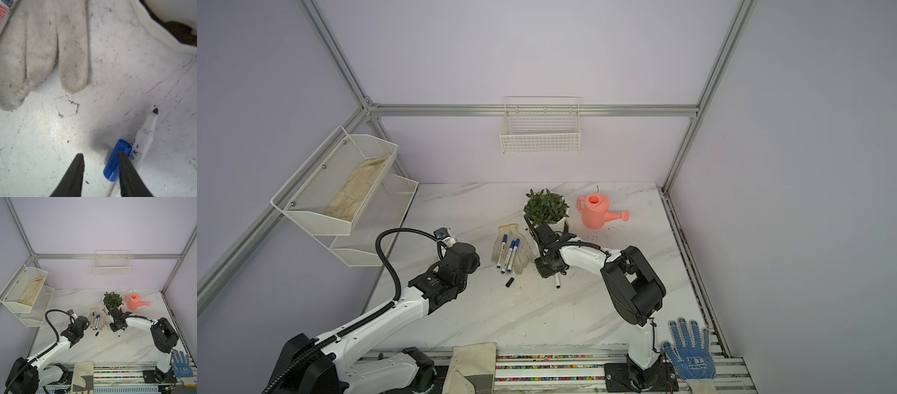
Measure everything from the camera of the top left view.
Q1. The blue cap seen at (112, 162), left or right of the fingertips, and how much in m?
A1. right by 0.013 m

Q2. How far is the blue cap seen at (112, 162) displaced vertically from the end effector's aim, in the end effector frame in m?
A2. down by 0.010 m

